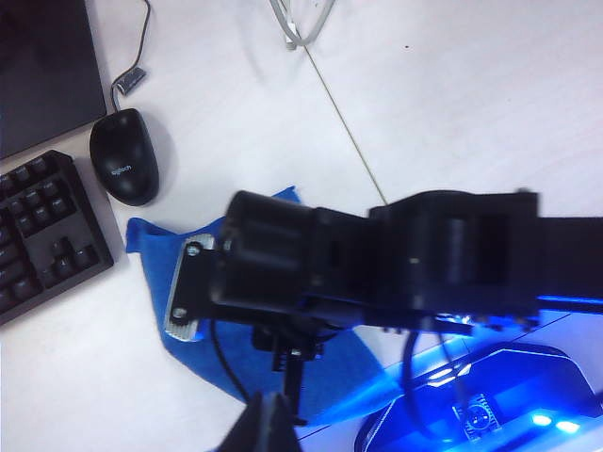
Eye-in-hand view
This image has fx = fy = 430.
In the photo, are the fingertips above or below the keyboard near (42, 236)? below
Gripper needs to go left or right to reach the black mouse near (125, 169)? left
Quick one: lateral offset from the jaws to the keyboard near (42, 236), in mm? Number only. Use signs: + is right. -260
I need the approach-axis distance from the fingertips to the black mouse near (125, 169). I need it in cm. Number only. 34.3
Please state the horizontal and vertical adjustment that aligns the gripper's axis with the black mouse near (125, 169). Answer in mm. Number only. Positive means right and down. (-180, 80)
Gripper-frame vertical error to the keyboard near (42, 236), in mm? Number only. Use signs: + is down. 138
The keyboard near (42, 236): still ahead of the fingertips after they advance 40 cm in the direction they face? no
